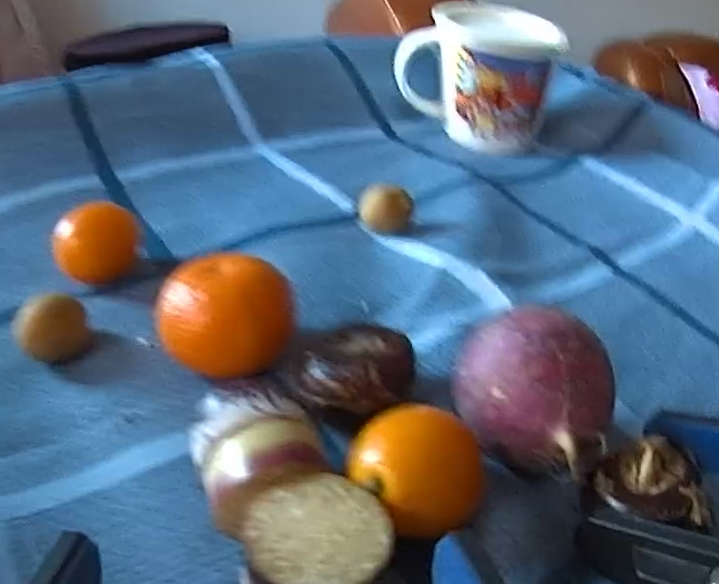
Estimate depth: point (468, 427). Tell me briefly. Seen from the camera, point (468, 427) lies at a depth of 166 mm.
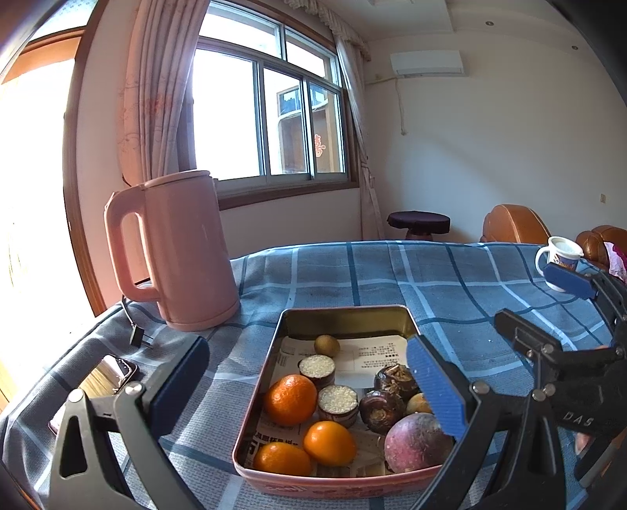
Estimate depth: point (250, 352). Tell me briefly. Seen from the camera, point (250, 352) lies at a depth of 273 mm.
